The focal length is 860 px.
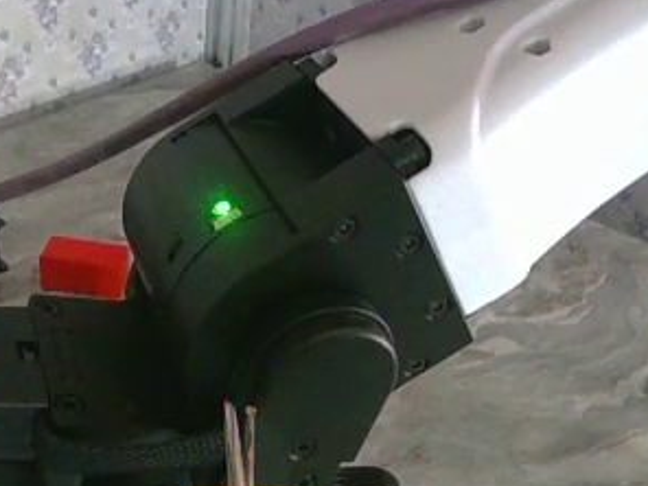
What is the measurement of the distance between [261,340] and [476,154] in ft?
0.20

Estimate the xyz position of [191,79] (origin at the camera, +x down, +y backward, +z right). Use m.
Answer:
(-0.190, -0.985, -0.155)

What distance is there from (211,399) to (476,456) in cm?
37.2

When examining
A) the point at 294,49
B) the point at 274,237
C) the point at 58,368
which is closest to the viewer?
the point at 274,237

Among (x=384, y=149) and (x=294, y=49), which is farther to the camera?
(x=294, y=49)

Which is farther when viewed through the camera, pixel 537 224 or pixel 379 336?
pixel 537 224

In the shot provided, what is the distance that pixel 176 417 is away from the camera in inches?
8.16

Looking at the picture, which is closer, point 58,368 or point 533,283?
point 58,368

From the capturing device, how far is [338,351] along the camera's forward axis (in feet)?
0.60

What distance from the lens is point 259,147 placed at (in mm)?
210

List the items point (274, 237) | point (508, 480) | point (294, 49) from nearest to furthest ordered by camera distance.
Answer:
point (274, 237)
point (294, 49)
point (508, 480)

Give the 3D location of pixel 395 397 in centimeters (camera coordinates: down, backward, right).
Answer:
(10.0, -57.1, 4.5)

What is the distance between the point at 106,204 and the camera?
2.366ft

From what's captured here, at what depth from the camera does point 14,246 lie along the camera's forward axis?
2.141ft

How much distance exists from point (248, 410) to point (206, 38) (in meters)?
0.94

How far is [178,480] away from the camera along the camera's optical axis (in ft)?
0.69

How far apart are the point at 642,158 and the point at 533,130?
0.04 m

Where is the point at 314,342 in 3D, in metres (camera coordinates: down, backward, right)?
(0.021, -0.181, -0.002)

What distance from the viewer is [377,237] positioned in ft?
0.62

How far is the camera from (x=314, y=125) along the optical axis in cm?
21.5

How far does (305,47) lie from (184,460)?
4.41 inches

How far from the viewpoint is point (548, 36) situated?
0.20 m

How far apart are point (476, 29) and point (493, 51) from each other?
0.01m
